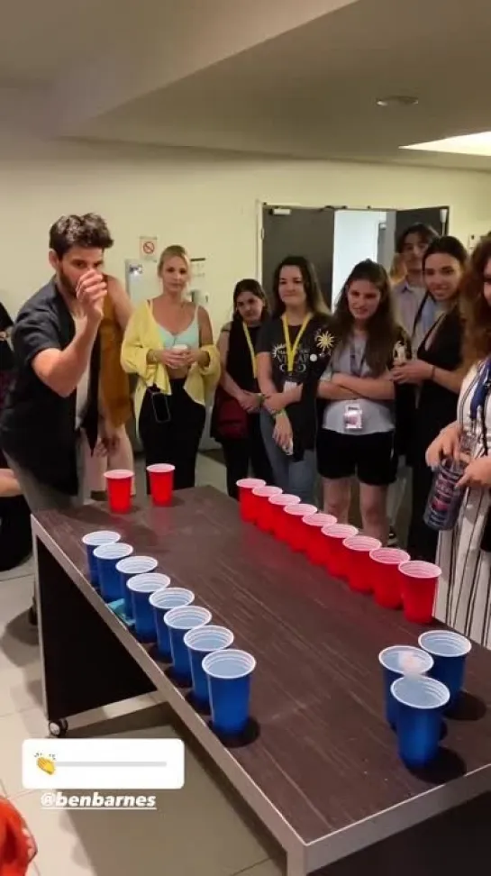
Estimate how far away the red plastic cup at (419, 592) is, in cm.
137.9
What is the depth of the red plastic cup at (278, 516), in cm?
183.6
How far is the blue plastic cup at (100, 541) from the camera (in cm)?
168.0
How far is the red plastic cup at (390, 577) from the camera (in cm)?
145.8
